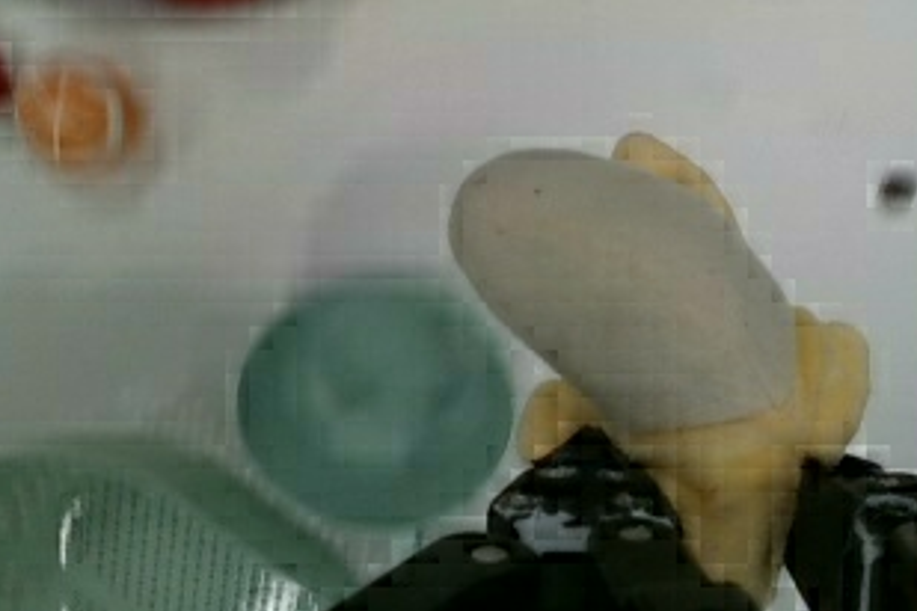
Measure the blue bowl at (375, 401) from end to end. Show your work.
True span ≈ 13.9 cm
Opposite edges: (238, 401), (511, 401)
Span in pixels = 511 − 238 = 273 px
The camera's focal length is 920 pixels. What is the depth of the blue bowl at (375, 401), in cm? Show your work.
Distance = focal length × true span ÷ span in pixels = 920 × 13.9 ÷ 273 = 46.8 cm
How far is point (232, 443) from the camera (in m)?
0.464
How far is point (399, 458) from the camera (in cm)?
44.8
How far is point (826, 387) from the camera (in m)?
0.169
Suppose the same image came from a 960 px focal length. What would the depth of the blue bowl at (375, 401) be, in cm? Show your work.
Distance = focal length × true span ÷ span in pixels = 960 × 13.9 ÷ 273 = 48.9 cm
